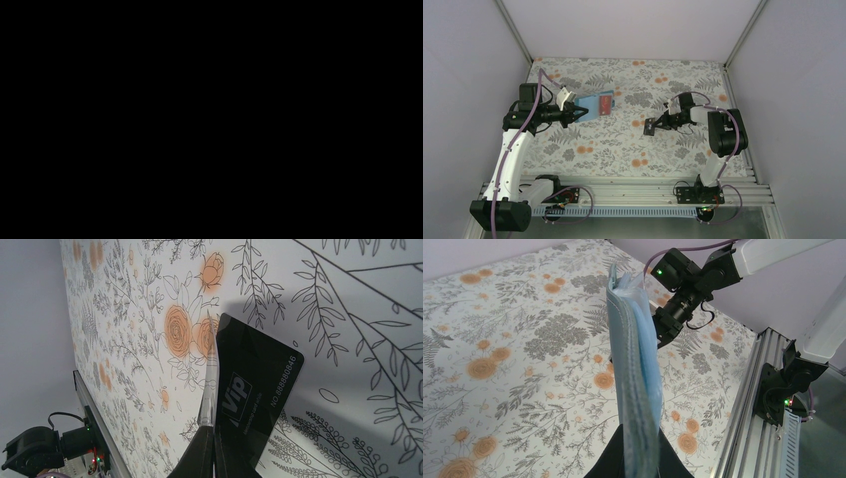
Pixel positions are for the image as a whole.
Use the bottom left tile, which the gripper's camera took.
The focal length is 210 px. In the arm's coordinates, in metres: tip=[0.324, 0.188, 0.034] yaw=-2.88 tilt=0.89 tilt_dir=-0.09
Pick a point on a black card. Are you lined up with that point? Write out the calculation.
Black card: at (254, 383)
Spot straight below the gripper: (253, 419)
Error right in the picture: about 0.000 m
Error up in the picture: about 0.020 m
Picture right, in the arm's axes = (cos(yaw), sin(yaw)) = (cos(-2.88), sin(-2.88)) = (-0.966, -0.259)
Picture up, in the arm's axes = (-sin(yaw), cos(yaw)) = (0.259, -0.966)
Move = error right * picture right + error up * picture up = 0.000 * (-0.966, -0.259) + 0.020 * (0.259, -0.966) = (0.005, -0.019) m
Target = tip + move = (0.324, 0.188) + (0.005, -0.019) = (0.329, 0.169) m
Distance to move = sqrt(0.005^2 + (-0.019)^2) = 0.01965 m
Lined up (within 0.02 m)? 0.01965 < 0.02, so yes
